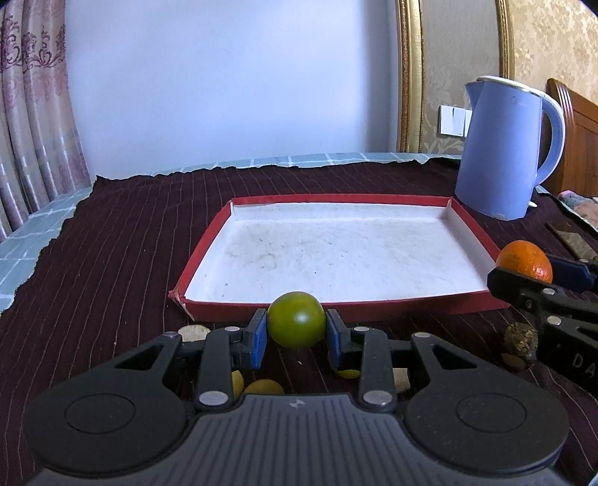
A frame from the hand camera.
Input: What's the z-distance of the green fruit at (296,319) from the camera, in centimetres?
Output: 13.0 cm
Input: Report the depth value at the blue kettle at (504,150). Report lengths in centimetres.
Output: 32.1 cm
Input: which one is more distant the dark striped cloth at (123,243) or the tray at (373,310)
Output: The dark striped cloth
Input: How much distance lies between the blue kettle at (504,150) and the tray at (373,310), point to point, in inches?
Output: 13.5 in
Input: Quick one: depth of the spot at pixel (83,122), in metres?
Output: 0.791 m
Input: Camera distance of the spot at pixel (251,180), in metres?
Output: 0.511 m
